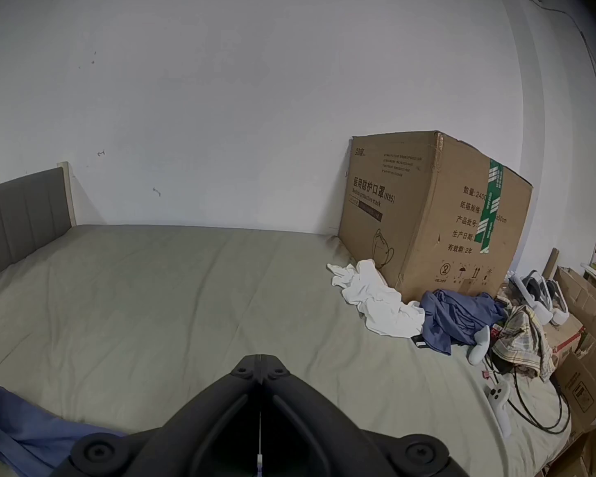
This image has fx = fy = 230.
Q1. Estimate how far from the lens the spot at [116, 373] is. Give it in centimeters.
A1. That's 27.4 cm.

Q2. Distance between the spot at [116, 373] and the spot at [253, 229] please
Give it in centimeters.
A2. Best guess: 92.4 cm.

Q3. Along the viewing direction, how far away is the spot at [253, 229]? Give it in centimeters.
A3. 114.9 cm.

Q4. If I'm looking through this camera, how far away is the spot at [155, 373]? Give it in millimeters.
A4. I'd say 305 mm.

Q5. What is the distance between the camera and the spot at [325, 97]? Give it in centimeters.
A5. The spot at [325, 97] sits about 97.1 cm away.

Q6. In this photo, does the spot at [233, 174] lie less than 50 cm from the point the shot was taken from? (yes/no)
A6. No.

